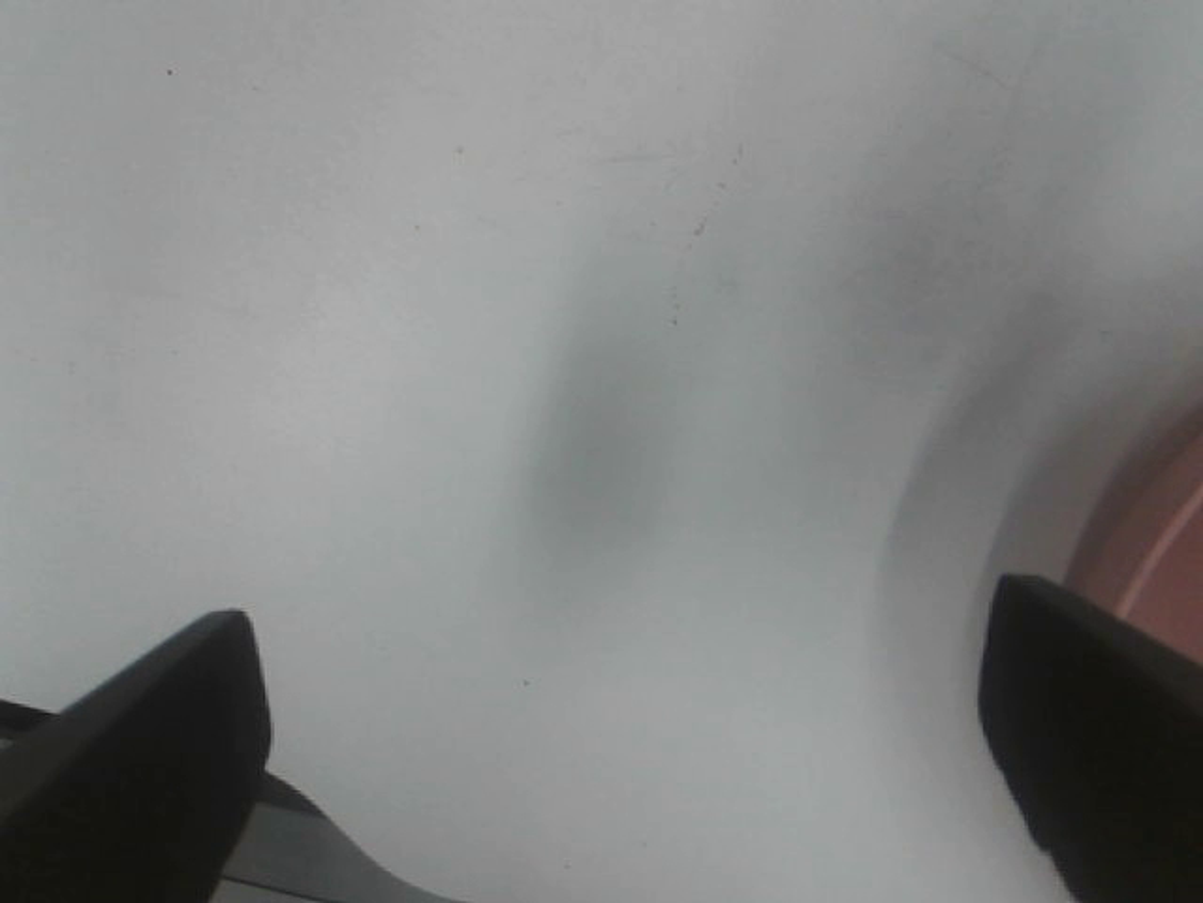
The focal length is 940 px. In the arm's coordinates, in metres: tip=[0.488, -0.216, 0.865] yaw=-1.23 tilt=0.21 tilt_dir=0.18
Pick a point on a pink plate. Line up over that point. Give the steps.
Pink plate: pixel (1151, 546)
Where the gripper would land: (577, 474)
Offset right in the picture ≈ 0.133 m
Offset up in the picture ≈ -0.013 m
Picture right, in the arm's axes = (cos(yaw), sin(yaw)) = (cos(-1.23), sin(-1.23)) = (0.334, -0.942)
Picture up, in the arm's axes = (-sin(yaw), cos(yaw)) = (0.942, 0.334)
Move = offset right * picture right + offset up * picture up = 0.133 * (0.334, -0.942) + (-0.013) * (0.942, 0.334) = (0.032, -0.130) m
New position = tip + move = (0.488, -0.216) + (0.032, -0.130) = (0.520, -0.346) m
Length of the move = sqrt(0.032^2 + (-0.130)^2) = 0.134 m
Lined up before the move (within 0.02 m)? 0.134 >= 0.02, so no
